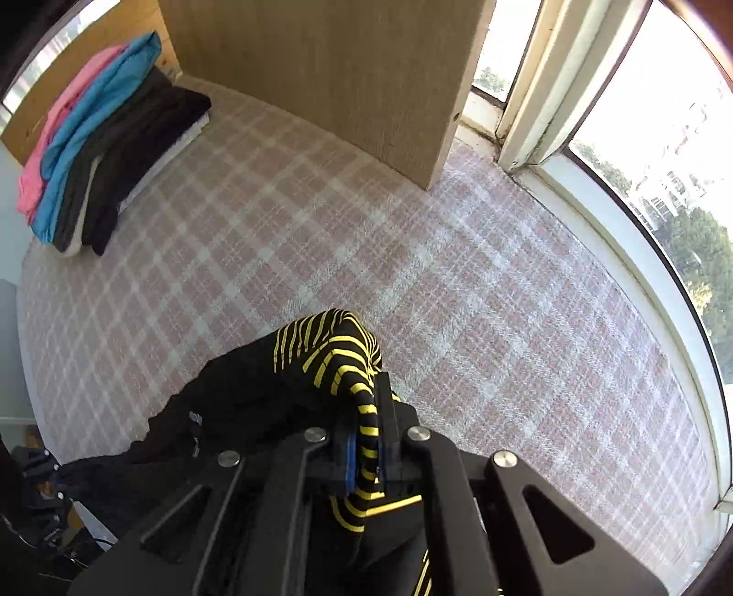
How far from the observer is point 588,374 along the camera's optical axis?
203 mm

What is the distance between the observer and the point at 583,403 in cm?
19.8

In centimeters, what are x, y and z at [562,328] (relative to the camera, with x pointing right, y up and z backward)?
(17.8, -2.1, -21.5)

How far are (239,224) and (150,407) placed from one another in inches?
8.56

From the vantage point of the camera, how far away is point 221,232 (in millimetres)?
256

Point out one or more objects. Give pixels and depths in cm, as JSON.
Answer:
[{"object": "yellow-striped cuff", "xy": [339, 358], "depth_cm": 10.9}]

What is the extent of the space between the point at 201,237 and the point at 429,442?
0.955ft

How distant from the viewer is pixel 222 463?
6.1cm

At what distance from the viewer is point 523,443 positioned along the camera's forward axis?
196 millimetres

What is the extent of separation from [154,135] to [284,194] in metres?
0.22

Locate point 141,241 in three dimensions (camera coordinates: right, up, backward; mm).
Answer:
(-294, 83, -270)

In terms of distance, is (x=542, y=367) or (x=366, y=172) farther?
(x=366, y=172)

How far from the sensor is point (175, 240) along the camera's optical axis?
0.26 meters

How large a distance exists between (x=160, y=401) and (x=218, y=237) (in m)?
0.18

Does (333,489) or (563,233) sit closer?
(333,489)

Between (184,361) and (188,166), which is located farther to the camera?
(188,166)

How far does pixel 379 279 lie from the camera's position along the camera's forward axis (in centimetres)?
23.4

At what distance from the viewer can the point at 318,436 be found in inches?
3.00
